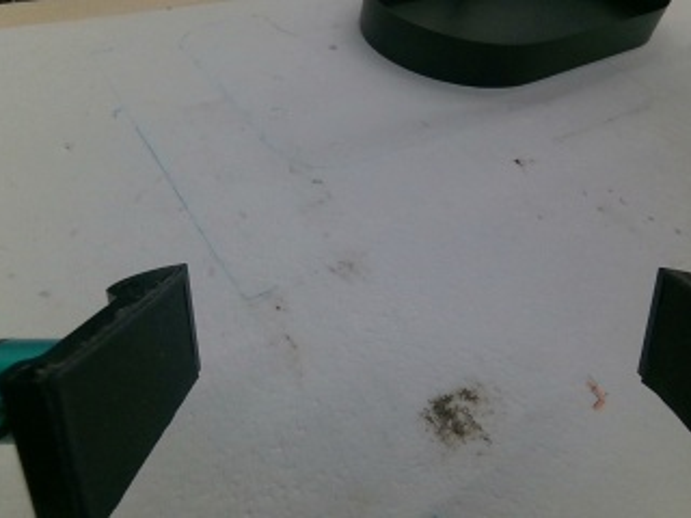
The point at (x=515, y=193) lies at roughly 24.7 centimetres from the camera.
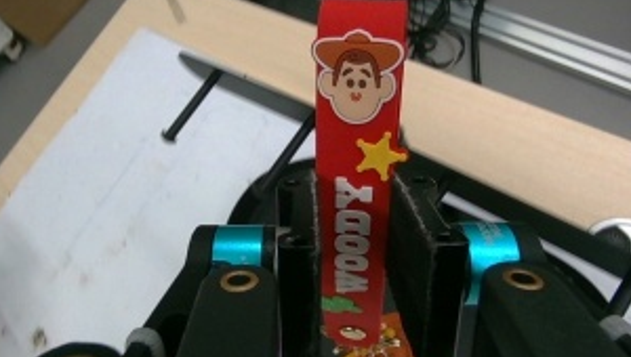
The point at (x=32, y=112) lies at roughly 159.4 centimetres from the camera.
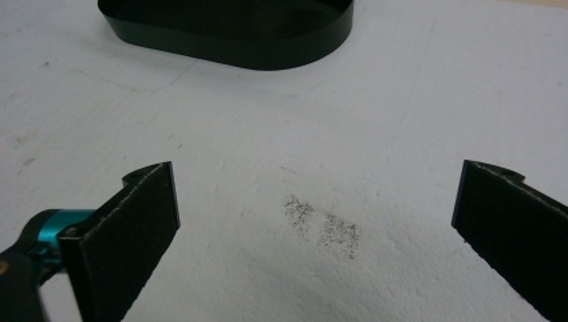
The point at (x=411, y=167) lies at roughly 19.3 centimetres from the camera.
